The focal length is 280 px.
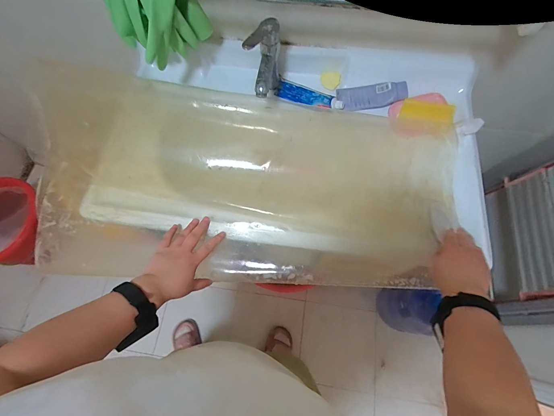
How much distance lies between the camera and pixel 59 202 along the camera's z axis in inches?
22.40

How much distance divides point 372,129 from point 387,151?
0.187 feet

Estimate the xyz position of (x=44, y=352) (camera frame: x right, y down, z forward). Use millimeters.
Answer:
(-249, 155, 303)

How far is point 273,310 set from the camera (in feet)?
3.972

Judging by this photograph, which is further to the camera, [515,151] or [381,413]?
[381,413]

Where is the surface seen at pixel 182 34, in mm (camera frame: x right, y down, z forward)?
(-191, -349, 570)

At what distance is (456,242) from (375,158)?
8.62 inches

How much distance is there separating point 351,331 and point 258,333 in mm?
389

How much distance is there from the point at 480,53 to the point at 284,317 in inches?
42.68

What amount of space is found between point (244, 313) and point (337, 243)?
78.9 cm

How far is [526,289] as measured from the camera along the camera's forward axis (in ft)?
2.398

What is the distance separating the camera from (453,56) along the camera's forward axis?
0.621 m

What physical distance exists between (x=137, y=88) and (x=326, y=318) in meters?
1.071

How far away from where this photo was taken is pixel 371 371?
1.131 m

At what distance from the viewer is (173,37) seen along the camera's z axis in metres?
0.563

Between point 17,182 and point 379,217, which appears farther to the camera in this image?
point 17,182

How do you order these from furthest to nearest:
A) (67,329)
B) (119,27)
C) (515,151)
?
1. (515,151)
2. (119,27)
3. (67,329)

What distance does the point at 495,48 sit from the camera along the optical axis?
2.034ft

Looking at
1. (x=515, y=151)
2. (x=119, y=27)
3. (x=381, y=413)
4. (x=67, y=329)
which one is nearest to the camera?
(x=67, y=329)

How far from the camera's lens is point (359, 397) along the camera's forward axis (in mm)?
1108

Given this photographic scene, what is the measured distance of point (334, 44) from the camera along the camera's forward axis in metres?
0.653

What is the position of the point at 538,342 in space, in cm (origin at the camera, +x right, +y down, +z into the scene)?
(67.6, 34.8, 73.2)

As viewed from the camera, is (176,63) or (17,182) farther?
(17,182)
